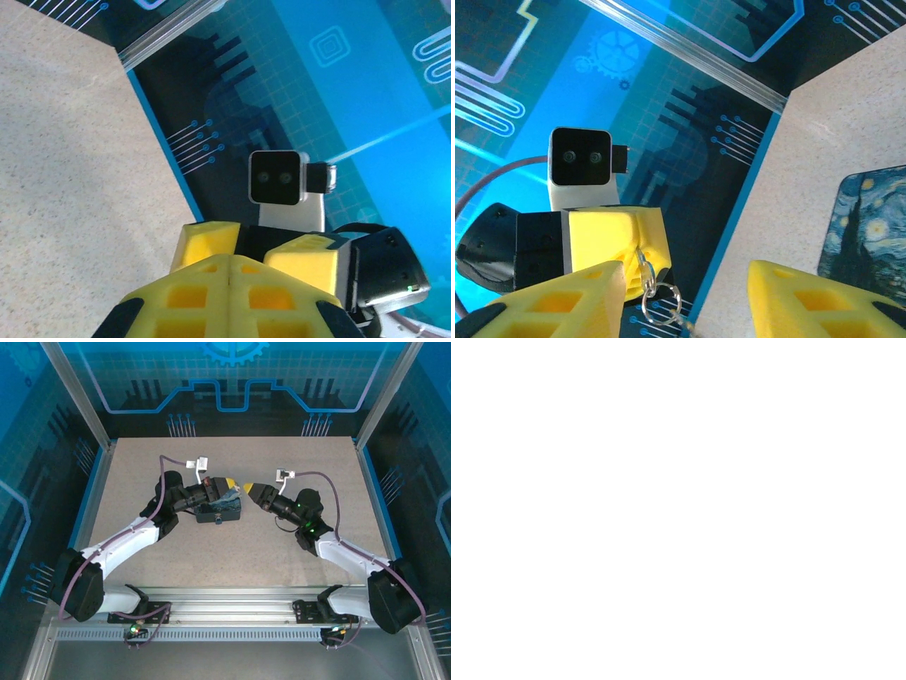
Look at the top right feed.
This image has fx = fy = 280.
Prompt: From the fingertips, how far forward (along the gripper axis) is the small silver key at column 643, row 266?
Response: 2.6 centimeters

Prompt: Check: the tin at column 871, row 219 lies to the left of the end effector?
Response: no

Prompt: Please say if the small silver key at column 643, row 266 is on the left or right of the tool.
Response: left

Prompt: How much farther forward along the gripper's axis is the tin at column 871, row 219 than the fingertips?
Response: 15.5 centimeters

